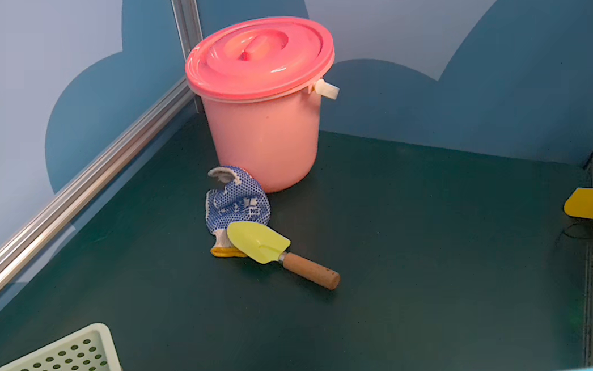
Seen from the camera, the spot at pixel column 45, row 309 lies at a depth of 47.3 centimetres.
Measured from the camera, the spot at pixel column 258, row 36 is 59.9 centimetres away.
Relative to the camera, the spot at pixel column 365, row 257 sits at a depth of 54.1 centimetres.
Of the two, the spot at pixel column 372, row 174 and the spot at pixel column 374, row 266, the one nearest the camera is the spot at pixel column 374, row 266.
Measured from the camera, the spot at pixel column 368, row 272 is 52.1 centimetres away.
